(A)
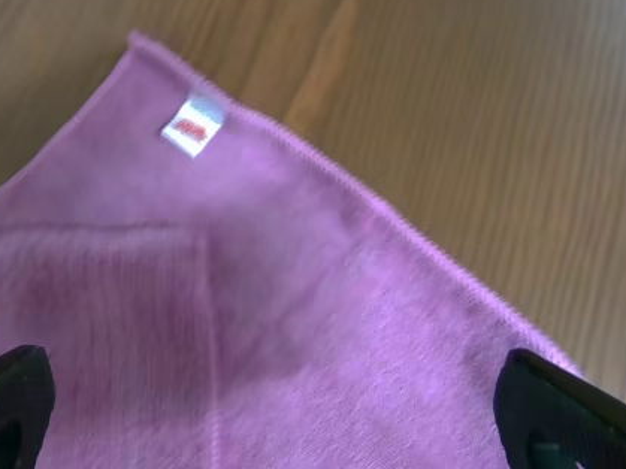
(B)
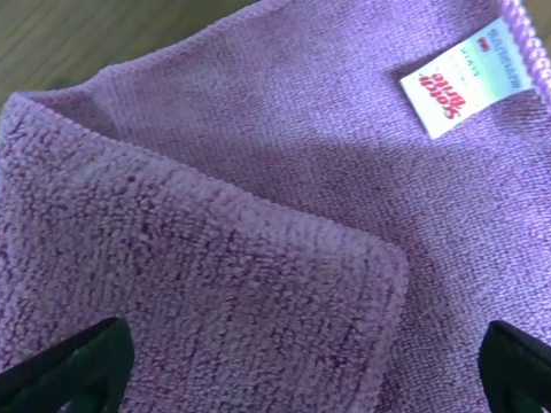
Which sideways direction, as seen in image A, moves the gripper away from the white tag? right
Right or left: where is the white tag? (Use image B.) right
